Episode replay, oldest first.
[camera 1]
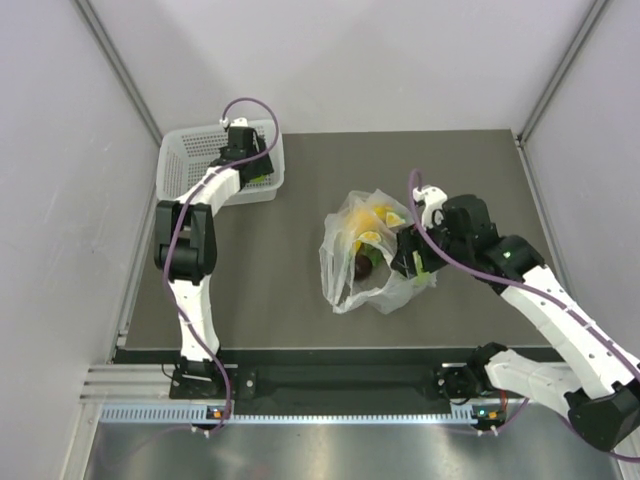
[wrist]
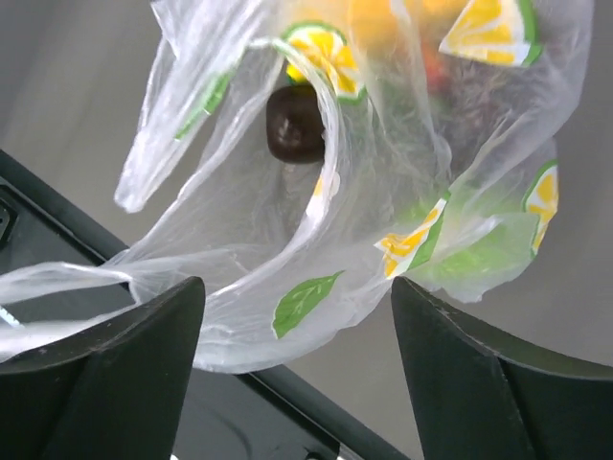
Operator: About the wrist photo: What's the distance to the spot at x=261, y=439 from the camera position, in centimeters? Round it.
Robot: 37 cm
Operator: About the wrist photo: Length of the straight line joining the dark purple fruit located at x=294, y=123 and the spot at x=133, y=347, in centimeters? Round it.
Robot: 23 cm
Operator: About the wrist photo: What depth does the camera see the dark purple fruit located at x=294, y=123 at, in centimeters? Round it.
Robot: 29 cm
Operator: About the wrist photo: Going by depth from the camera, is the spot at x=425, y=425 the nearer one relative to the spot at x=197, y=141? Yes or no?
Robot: yes
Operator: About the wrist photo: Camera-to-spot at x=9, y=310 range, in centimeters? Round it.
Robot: 44 cm
